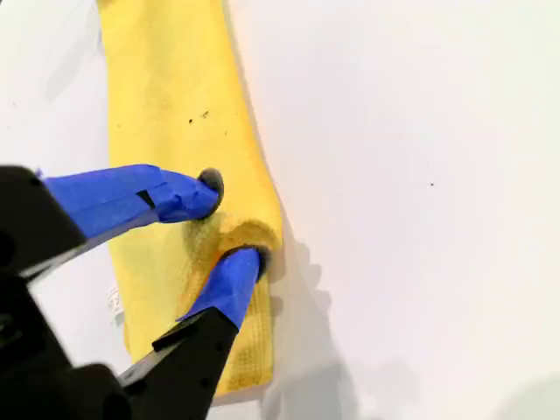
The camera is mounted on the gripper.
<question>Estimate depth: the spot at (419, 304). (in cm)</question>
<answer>14.8 centimetres.</answer>
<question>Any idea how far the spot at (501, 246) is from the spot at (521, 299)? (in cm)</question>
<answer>1.8 centimetres.</answer>
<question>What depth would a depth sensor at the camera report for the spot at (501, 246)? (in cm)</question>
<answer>13.7 centimetres.</answer>
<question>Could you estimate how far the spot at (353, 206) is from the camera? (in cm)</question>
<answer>16.4 centimetres.</answer>
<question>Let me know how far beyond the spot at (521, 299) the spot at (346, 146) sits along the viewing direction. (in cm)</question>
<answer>3.6 centimetres.</answer>
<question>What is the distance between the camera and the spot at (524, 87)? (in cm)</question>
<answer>13.9 centimetres.</answer>
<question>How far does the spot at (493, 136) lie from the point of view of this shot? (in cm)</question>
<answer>14.2 centimetres.</answer>
